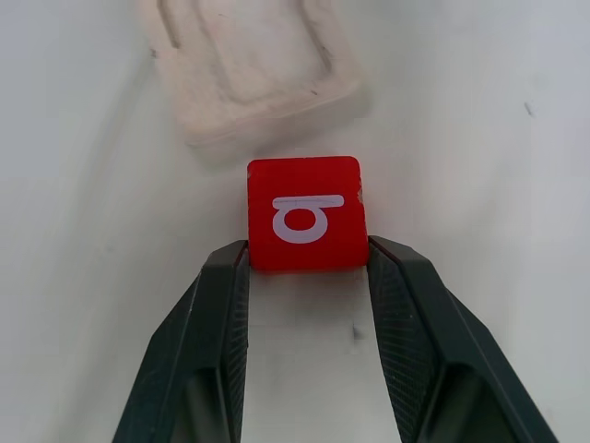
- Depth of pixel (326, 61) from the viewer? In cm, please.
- roughly 11.9cm
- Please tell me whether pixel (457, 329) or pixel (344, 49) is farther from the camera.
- pixel (344, 49)
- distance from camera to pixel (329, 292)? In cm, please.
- roughly 11.0cm
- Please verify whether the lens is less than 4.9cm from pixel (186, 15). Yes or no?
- no
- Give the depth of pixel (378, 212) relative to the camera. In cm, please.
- roughly 11.7cm
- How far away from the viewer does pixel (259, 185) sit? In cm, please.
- roughly 10.1cm
